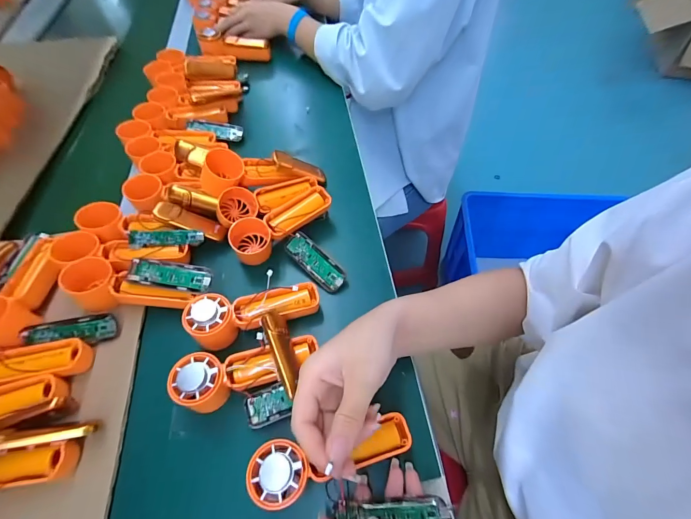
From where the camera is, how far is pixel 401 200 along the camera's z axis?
0.739 m

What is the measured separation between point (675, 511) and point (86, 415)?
0.440 m

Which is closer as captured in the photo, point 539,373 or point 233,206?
point 539,373

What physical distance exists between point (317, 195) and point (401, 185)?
0.372 metres

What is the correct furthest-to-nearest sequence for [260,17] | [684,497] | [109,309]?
[260,17] → [109,309] → [684,497]

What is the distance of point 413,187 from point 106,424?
64.6cm

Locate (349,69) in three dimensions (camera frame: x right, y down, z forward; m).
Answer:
(0.007, -0.313, 0.549)

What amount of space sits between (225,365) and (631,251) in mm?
324

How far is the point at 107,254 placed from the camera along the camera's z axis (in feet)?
1.223

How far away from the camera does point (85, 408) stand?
31.6 cm

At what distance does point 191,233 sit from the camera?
1.283 ft

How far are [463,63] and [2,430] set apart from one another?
74.7 cm

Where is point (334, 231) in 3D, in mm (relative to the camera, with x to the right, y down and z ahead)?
(-13, -37, 443)

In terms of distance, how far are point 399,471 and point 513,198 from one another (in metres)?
0.876

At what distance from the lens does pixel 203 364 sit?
0.967 feet

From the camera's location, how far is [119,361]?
0.338 meters

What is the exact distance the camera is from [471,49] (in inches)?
22.16

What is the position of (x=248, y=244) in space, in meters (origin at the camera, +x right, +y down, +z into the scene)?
(-0.117, -0.019, 0.408)

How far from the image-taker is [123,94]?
0.690 metres

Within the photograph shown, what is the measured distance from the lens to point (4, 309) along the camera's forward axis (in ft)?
1.093

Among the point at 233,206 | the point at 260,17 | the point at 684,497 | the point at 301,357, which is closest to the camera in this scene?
the point at 684,497

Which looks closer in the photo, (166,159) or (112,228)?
(112,228)

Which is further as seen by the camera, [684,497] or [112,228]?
[112,228]
